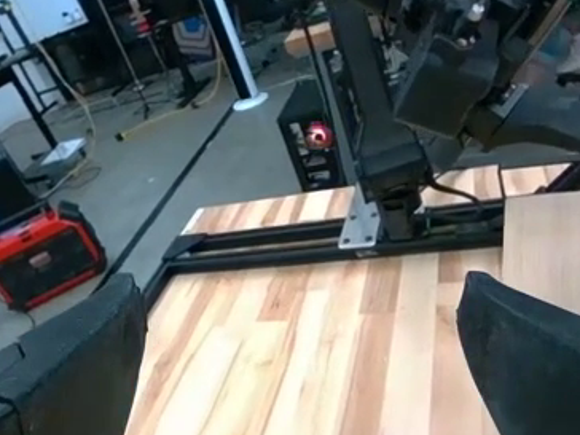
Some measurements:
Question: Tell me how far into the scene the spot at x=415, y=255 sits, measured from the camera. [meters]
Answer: approximately 0.67m

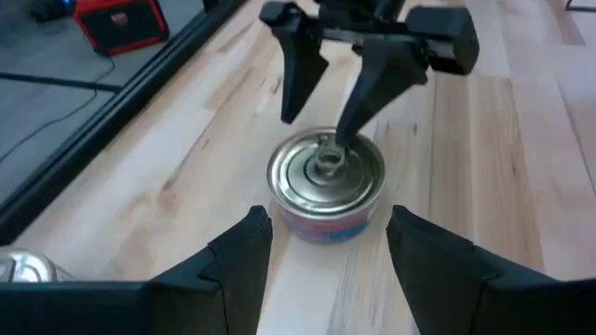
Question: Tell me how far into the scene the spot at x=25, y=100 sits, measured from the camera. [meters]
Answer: approximately 1.99m

